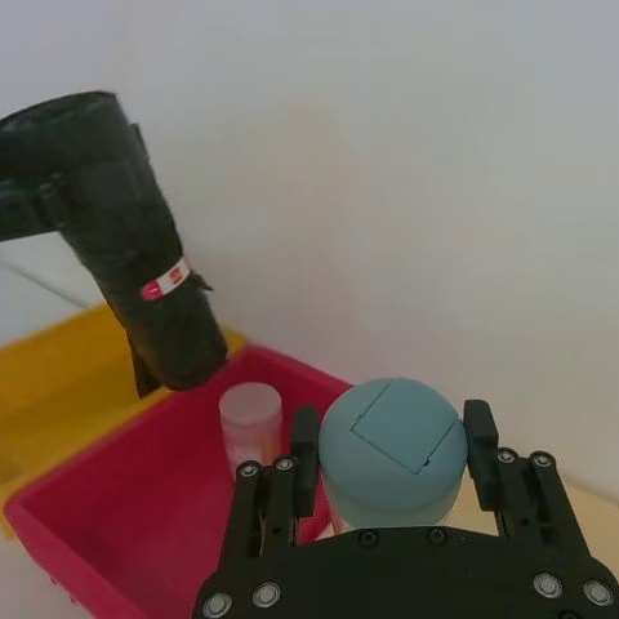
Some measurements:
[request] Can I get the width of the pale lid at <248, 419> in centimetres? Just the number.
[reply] 4.8
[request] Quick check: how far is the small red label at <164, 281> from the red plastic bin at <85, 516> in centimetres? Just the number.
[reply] 23.9
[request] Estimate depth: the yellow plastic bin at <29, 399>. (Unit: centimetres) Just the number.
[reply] 49.3
